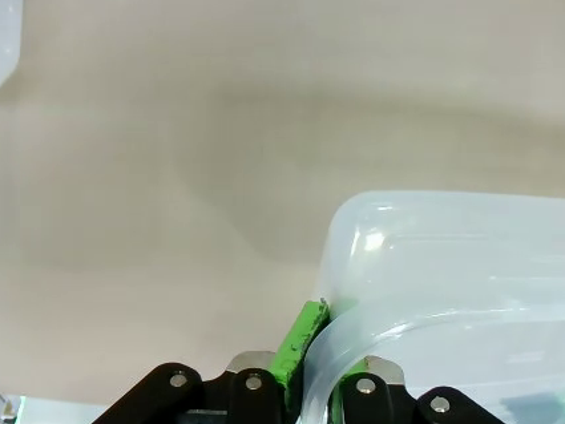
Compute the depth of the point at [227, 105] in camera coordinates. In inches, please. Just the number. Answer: 10.7
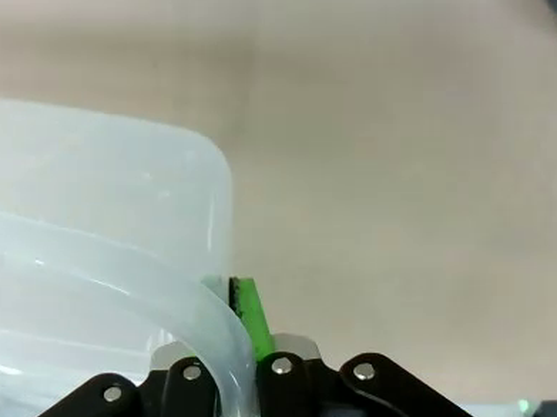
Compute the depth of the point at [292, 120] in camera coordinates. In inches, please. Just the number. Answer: 11.5
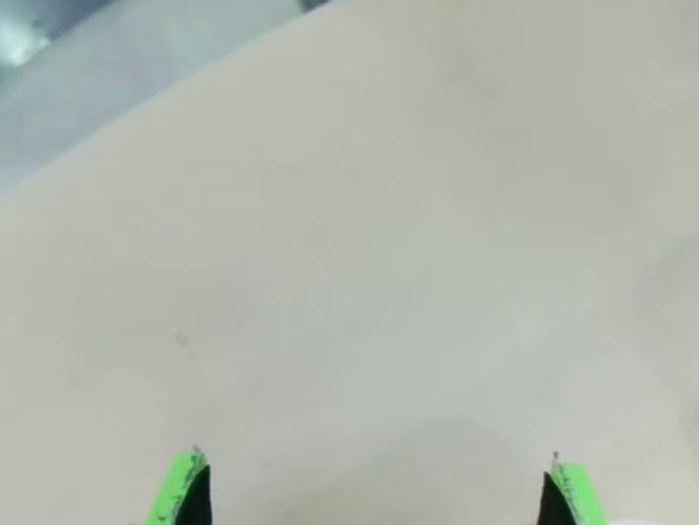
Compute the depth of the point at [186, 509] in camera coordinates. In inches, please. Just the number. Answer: 4.5
